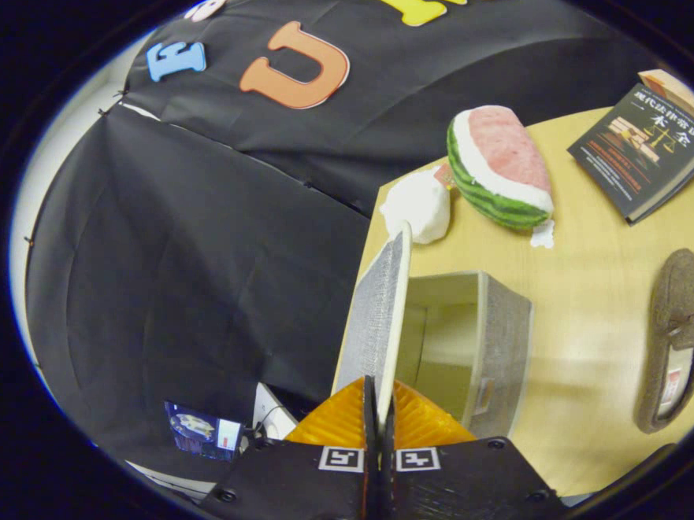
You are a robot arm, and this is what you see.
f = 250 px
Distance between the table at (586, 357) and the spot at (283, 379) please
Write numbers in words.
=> Forty-six inches.
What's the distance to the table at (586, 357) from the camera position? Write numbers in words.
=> Seven inches.
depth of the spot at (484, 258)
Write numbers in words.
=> Fifteen inches.
